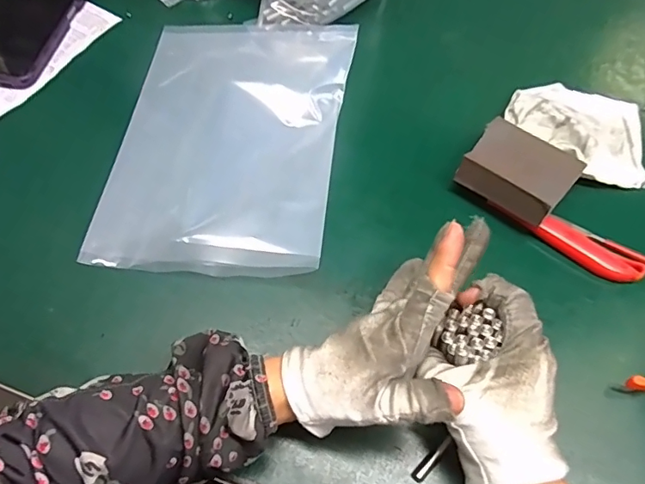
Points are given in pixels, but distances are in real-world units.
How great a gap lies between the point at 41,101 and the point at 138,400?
34.0cm

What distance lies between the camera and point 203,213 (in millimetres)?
375

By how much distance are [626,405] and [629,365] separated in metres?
0.029

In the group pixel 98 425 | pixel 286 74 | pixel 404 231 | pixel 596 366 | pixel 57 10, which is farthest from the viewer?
pixel 57 10

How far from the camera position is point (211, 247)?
357mm

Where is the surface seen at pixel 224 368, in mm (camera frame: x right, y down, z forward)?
(-56, 73, 275)

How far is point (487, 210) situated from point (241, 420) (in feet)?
0.858

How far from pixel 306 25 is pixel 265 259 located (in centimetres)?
26.7

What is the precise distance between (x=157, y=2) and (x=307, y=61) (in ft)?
0.638

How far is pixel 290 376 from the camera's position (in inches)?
11.02

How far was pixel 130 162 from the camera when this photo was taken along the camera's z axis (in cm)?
42.0

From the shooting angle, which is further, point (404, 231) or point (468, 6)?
point (468, 6)

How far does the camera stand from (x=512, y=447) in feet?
0.842

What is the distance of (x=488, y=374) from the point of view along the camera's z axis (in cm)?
27.1

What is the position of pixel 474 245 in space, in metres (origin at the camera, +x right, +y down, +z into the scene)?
(0.090, 0.003, 0.296)

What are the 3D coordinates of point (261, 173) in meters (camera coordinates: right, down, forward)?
(-0.049, -0.053, 0.399)

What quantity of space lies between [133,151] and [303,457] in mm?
289

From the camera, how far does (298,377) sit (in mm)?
279

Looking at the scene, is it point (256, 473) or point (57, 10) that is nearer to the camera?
point (256, 473)

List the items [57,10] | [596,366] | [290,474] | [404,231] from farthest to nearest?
[57,10]
[404,231]
[596,366]
[290,474]

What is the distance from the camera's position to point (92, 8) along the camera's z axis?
0.539 metres

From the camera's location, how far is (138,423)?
253 mm

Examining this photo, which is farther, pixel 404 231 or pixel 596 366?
pixel 404 231
